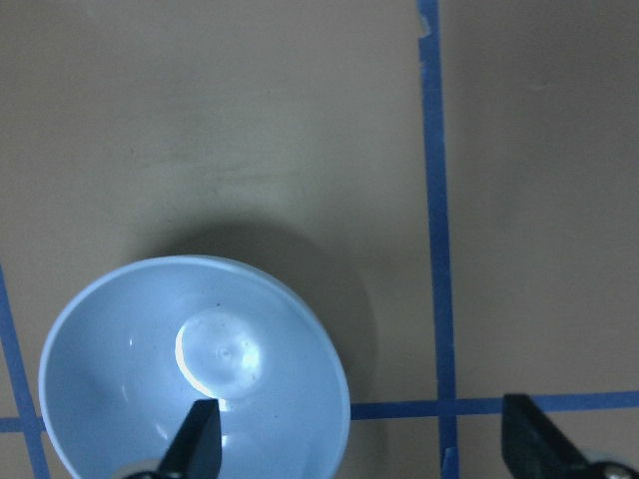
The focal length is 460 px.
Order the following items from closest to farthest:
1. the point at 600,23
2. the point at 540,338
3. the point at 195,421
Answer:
the point at 195,421, the point at 600,23, the point at 540,338

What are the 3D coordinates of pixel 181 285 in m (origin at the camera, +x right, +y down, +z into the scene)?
(-0.069, 0.022, 0.228)

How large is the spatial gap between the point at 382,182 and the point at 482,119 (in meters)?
0.057

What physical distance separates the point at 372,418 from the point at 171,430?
4.39 inches

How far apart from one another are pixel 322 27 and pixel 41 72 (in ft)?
0.468

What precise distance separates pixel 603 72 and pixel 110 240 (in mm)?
262

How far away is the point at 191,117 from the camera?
23.3cm

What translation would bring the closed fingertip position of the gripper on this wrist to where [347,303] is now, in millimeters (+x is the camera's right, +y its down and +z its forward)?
(1, -24, 89)

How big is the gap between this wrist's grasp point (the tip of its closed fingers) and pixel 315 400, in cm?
7.5

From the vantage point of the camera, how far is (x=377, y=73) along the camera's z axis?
22.4 cm

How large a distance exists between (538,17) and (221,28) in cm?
15.0

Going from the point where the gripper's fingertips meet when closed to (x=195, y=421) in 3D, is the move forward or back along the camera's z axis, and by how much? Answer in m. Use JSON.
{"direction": "back", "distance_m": 0.031}

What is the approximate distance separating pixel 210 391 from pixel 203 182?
0.115 meters

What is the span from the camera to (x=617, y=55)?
0.218m

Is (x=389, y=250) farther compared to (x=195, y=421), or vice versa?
(x=389, y=250)

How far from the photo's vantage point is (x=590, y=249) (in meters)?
0.237

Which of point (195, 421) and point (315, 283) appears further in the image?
point (315, 283)

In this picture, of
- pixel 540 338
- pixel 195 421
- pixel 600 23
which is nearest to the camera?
pixel 195 421

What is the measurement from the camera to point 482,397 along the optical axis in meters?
0.257

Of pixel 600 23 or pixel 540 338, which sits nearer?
pixel 600 23

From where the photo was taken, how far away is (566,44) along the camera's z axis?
21.8 centimetres

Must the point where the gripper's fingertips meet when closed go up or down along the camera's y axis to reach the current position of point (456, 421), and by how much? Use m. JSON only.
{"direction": "down", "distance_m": 0.044}

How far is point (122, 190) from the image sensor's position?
24.2cm

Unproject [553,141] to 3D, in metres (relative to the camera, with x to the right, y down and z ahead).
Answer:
(0.114, -0.049, 0.227)

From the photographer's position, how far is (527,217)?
0.235 m

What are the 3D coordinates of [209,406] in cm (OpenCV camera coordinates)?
(-3.4, 5.0, 13.9)

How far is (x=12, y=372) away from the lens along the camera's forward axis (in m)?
0.267
